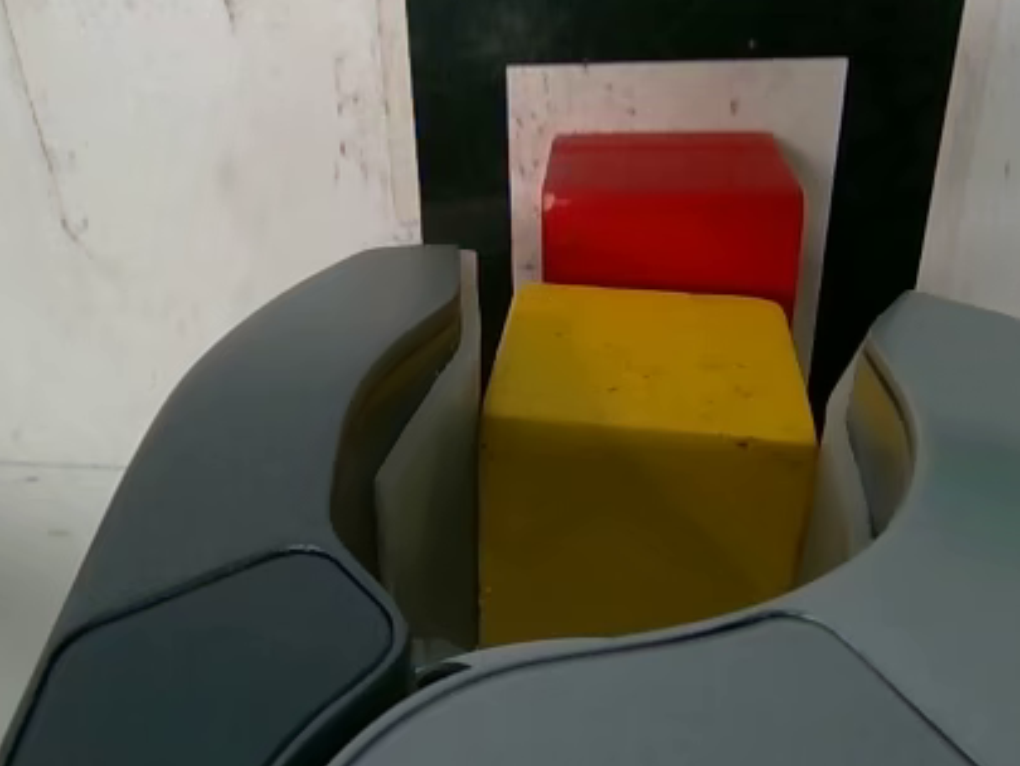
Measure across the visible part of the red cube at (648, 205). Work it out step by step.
Real span ≈ 4.0 cm
Edges: (543, 189), (807, 231)
Apparent span = √((807 - 543)² + (231 - 189)²) = 267 px
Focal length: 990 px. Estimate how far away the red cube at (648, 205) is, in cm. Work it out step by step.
Distance from the camera = focal length · real span / apparent span = 990 · 4.0 / 267 = 14.8 cm
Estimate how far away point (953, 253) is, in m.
0.186
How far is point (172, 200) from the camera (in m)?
0.204
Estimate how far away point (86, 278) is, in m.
0.216
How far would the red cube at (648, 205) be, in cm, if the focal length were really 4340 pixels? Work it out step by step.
Distance from the camera = focal length · real span / apparent span = 4340 · 4.0 / 267 = 65.0 cm
